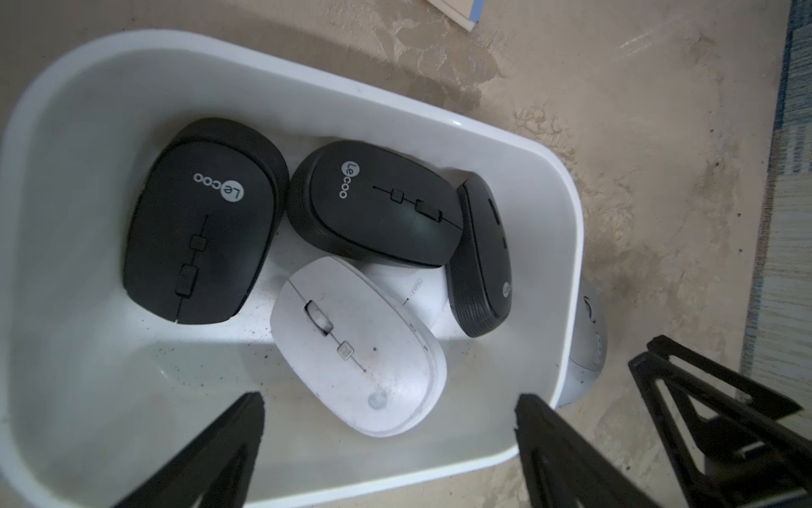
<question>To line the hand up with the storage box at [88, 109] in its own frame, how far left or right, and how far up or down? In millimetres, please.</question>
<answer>left: 98 mm and up: 84 mm</answer>
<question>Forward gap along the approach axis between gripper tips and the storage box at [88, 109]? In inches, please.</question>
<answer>1.5 in</answer>
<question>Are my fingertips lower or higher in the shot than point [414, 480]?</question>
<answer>higher</answer>
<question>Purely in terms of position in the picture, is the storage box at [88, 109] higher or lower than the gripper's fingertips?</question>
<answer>higher</answer>
